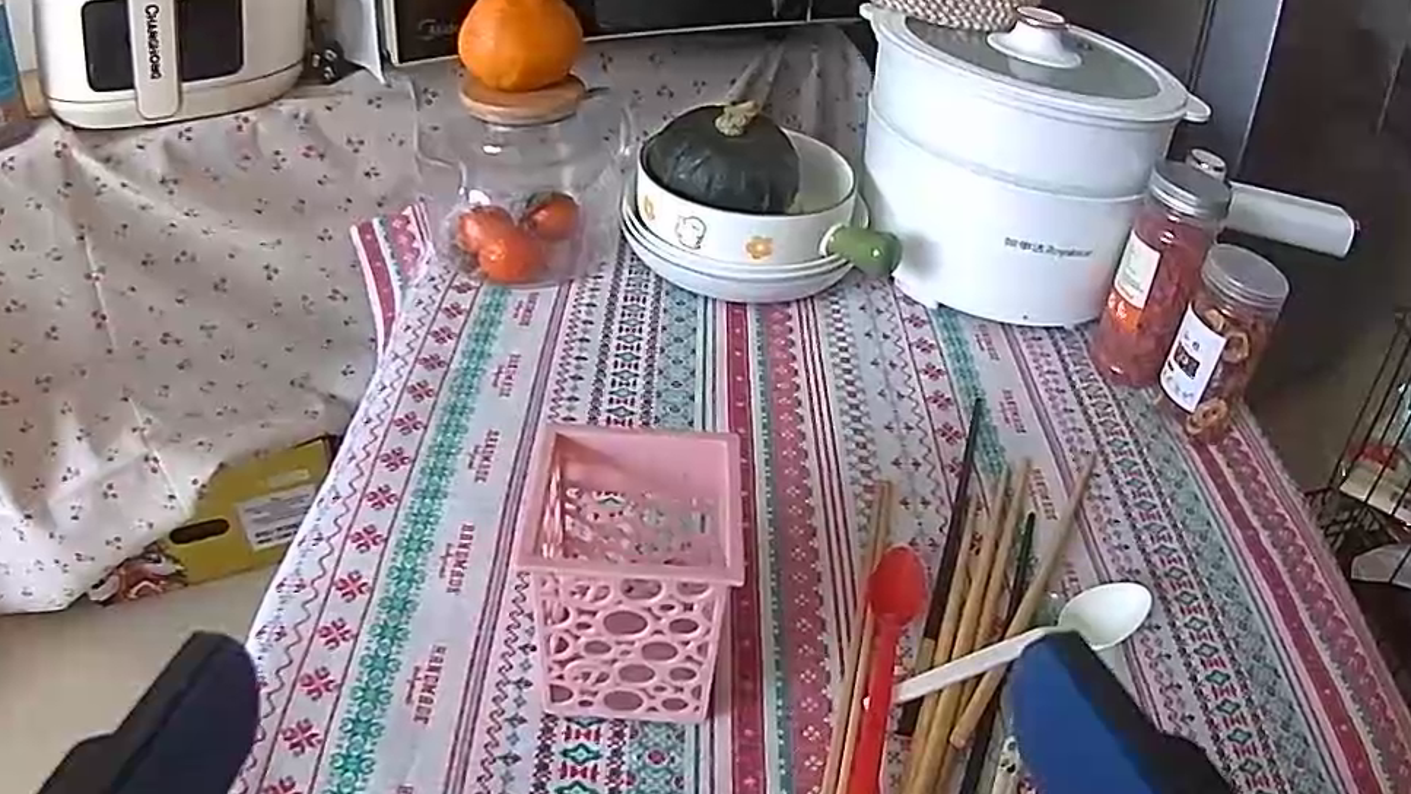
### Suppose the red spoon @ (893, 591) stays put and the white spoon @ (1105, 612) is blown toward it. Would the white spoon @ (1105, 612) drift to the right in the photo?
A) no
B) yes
A)

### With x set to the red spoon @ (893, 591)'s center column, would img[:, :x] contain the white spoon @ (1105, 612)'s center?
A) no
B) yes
A)

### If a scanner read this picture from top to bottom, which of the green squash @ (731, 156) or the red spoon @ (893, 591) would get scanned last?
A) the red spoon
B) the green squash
A)

